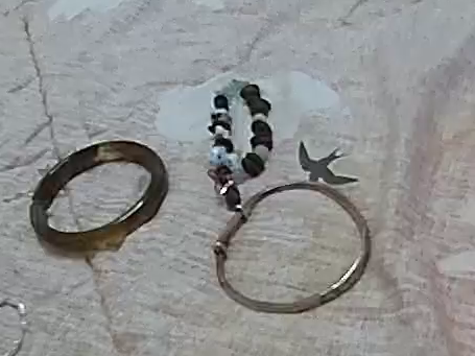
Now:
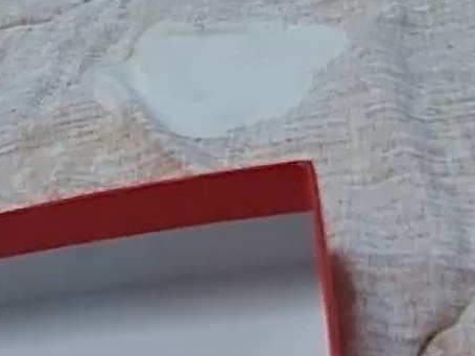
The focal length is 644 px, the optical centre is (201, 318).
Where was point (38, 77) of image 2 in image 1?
out of view
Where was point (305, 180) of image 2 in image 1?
out of view
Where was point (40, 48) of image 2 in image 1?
out of view
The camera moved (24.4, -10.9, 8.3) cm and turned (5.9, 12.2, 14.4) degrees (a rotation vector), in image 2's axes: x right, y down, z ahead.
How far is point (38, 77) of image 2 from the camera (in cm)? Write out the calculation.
Same point in image 1: out of view, so can't triangulate
Depth ≈ 29.1 cm
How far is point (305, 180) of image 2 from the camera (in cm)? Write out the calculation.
Same point in image 1: out of view, so can't triangulate
Depth ≈ 14.7 cm
